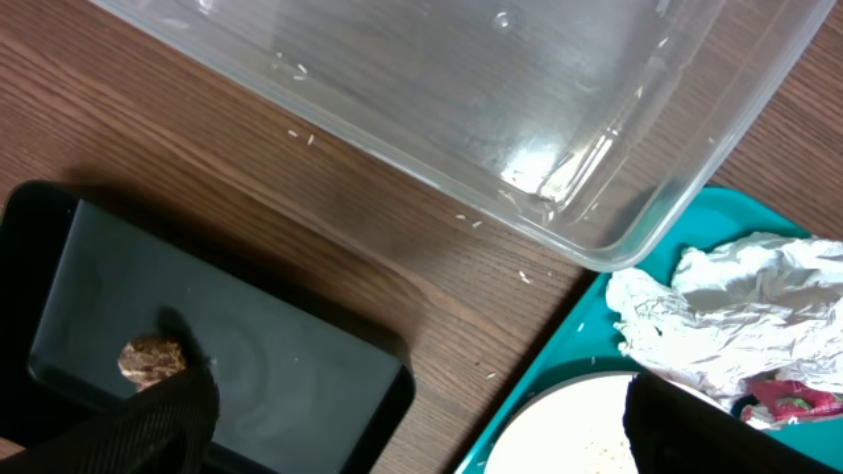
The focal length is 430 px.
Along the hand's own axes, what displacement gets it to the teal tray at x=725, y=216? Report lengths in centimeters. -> The hand-frame displacement from the fingertips to the teal tray at x=725, y=216 is 18.9 centimeters to the right, 3.2 centimeters down and 17.3 centimeters forward.
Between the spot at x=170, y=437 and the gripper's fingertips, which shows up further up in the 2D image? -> In the 2D image, the gripper's fingertips appear further up.
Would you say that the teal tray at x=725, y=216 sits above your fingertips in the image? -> Yes.
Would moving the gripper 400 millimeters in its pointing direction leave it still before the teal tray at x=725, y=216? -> no
